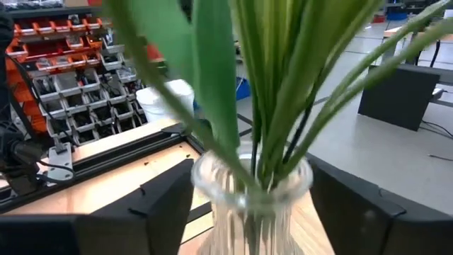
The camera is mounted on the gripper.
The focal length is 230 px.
**Question:** What distance lies between the flowers seen at (284, 78) and the tips of the gripper? Measure in centimeters.
**Answer:** 4.9 cm

**Question:** How much should the hand move up or down, in its own frame, to line up with the vase seen at (252, 205)? Measure in centimeters.
**Answer:** 0.3 cm down

**Question:** What's the z-distance of the vase seen at (252, 205) from the camera? Measure in centimeters.
**Answer:** 8.8 cm

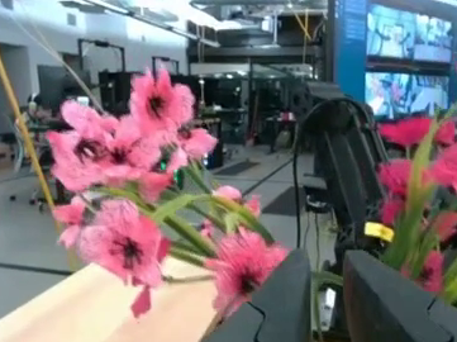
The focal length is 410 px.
**Question:** What distance lies between the red-pink flowers seen at (132, 185) and the tips of the gripper? Measure in centimeters.
**Answer:** 12.8 cm

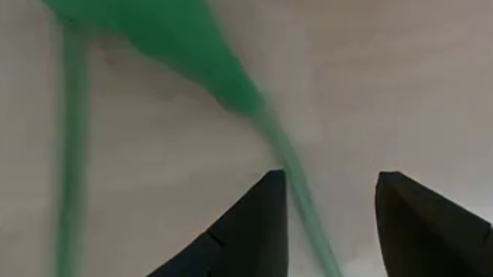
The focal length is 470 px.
**Question:** What distance lies between the thin green stalk seen at (303, 215) and the tips of the gripper? Measure in centimeters.
**Answer:** 3.5 cm

